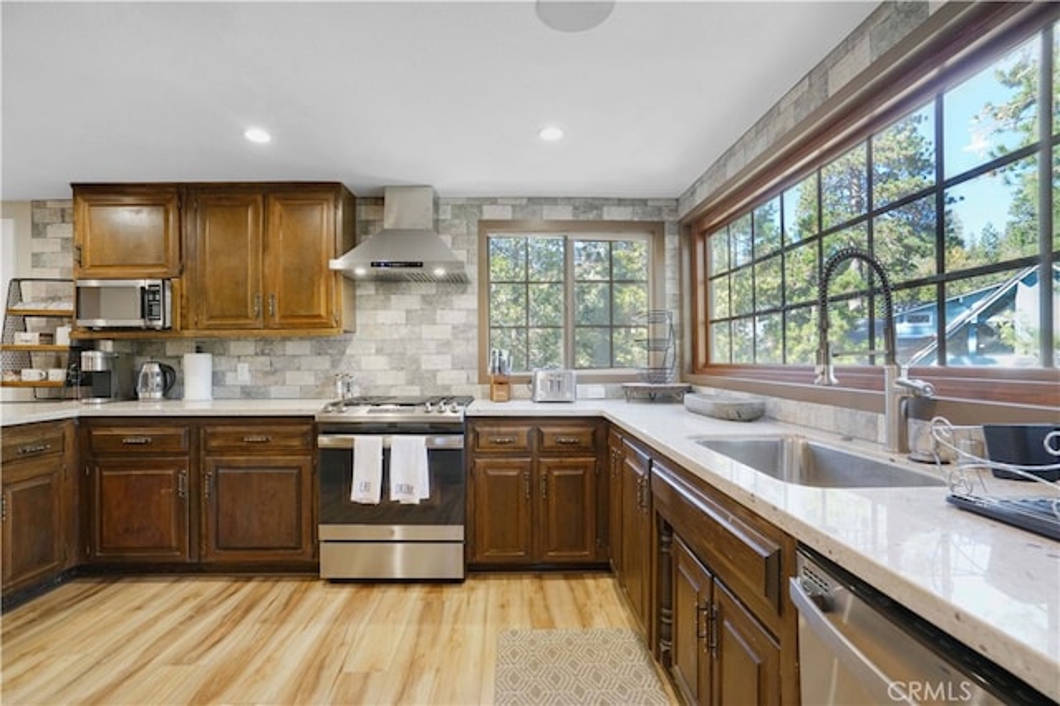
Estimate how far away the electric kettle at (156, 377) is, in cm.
308.0
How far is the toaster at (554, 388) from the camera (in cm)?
298.8
